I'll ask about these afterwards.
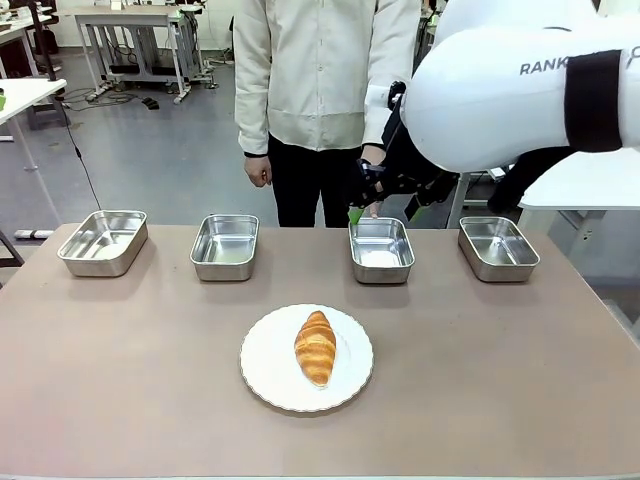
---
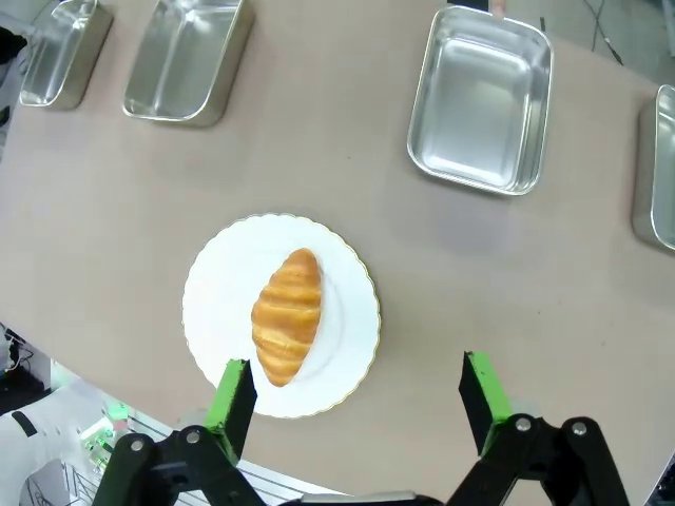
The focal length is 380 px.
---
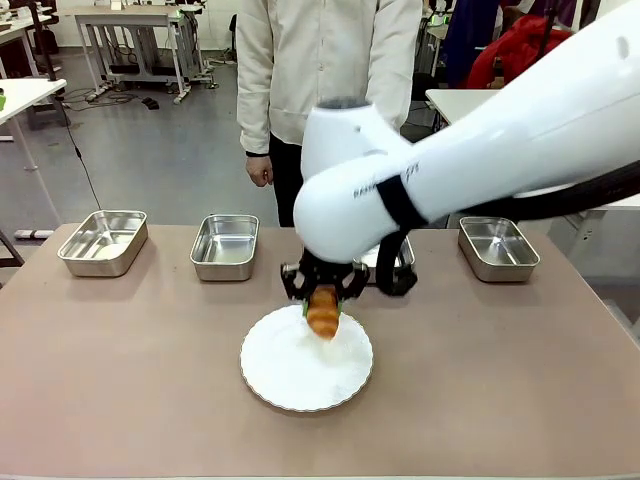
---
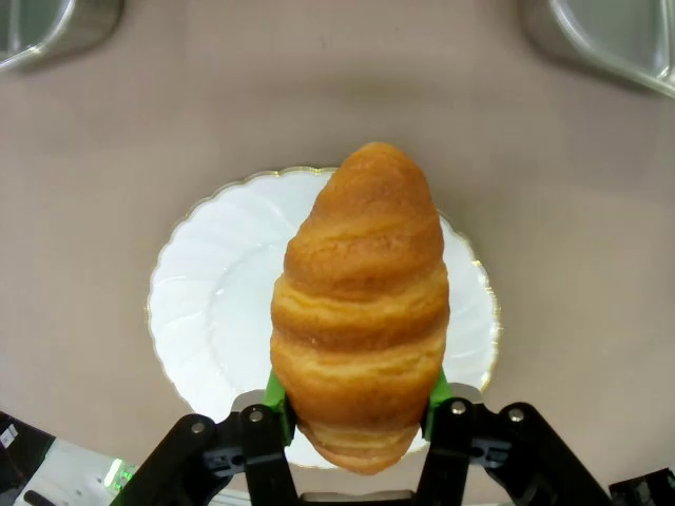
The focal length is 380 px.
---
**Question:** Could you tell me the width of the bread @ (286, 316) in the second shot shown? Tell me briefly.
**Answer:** About 65 millimeters, judging by the image.

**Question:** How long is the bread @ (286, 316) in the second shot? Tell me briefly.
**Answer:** 127 millimeters.

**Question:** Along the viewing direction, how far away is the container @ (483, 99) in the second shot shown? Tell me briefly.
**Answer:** It's roughly 363 millimeters from the lens.

